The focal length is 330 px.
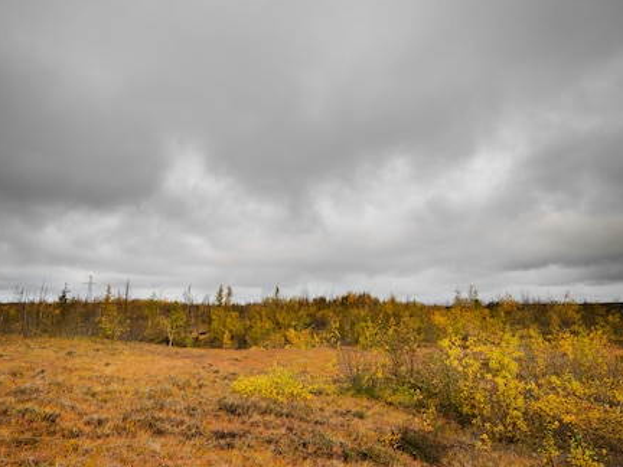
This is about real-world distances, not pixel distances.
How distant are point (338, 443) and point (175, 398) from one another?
8084 millimetres

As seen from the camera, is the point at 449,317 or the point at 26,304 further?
the point at 26,304

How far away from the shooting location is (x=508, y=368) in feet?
44.5

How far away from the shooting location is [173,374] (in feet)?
70.2

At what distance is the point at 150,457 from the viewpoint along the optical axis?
27.8 feet

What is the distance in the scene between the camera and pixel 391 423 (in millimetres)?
14524

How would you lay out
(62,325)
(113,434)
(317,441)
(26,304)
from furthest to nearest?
(26,304) > (62,325) > (317,441) > (113,434)

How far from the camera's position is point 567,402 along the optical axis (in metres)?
13.5

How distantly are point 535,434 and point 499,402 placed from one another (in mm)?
1454

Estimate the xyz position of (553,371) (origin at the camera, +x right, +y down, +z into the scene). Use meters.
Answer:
(13.19, 7.80, 20.47)

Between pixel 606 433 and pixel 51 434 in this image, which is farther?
pixel 606 433

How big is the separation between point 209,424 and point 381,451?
20.4ft

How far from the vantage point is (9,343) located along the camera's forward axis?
3001 cm

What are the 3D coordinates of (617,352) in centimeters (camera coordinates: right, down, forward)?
(2768, 1112, 3444)

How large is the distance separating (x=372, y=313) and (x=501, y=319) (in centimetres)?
1999

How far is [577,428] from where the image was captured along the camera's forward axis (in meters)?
14.1

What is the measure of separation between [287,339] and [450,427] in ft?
112

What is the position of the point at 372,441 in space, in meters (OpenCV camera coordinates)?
(2.01, 7.49, 12.26)

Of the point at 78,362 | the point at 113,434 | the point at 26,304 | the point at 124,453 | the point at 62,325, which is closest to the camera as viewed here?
the point at 124,453

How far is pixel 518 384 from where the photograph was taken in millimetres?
13600

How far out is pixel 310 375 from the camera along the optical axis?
23602 mm

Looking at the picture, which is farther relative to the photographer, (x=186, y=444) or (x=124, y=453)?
(x=186, y=444)

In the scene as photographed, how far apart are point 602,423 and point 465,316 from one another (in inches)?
1494
